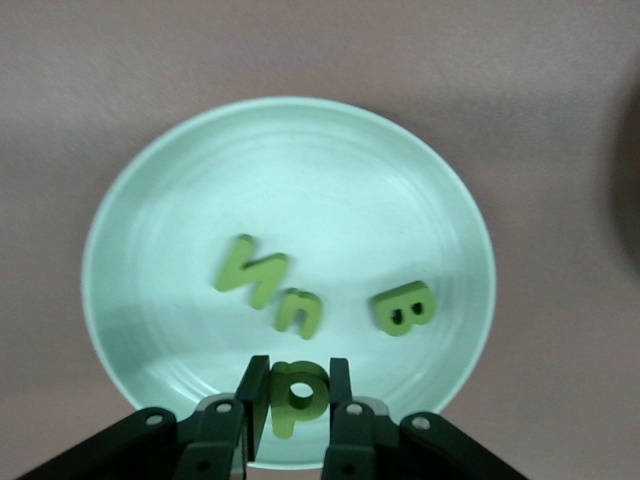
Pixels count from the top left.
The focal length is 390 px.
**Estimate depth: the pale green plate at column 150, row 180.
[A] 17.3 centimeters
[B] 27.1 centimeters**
A

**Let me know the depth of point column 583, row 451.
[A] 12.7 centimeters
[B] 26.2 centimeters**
B

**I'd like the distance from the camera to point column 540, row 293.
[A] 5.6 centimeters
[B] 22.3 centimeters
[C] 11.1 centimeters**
B

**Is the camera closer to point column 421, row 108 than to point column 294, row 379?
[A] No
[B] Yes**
A

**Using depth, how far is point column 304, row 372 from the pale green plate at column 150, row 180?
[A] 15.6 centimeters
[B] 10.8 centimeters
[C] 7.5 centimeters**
B

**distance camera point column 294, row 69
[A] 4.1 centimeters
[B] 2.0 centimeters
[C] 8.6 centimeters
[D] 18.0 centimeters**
D

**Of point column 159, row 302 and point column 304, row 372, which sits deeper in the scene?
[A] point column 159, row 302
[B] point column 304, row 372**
A

